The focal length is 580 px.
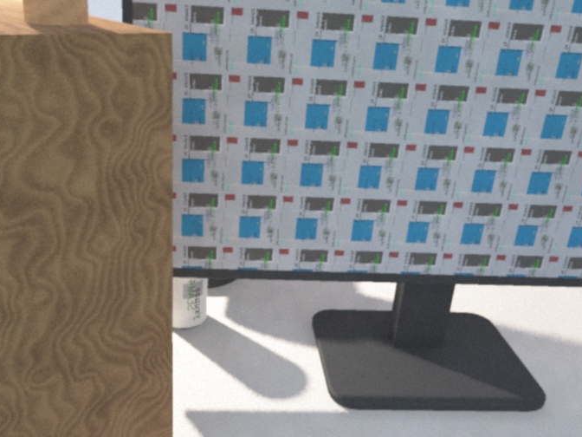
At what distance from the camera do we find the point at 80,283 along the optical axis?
13.71 inches

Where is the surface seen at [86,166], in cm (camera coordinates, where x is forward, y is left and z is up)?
(32.5, 11.6, 3.0)

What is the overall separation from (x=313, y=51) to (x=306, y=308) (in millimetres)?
339

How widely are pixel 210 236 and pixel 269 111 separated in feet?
0.441

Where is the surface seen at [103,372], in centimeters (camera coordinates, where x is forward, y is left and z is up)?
(38.2, 12.4, -10.2)

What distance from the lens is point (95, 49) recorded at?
0.306m

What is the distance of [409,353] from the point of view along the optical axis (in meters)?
0.643

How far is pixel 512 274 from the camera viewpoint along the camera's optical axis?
24.28 inches

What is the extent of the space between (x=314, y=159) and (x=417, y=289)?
0.186 meters

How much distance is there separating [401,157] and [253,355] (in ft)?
0.860

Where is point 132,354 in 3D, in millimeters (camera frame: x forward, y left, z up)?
(392, 108, -92)

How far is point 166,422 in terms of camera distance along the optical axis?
0.435m

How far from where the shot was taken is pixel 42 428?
36.6 cm

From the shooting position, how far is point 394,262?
1.960 ft

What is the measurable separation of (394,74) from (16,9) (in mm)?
313

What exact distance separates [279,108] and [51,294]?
26.9 centimetres

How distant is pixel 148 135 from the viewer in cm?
34.4

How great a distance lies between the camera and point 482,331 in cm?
69.7
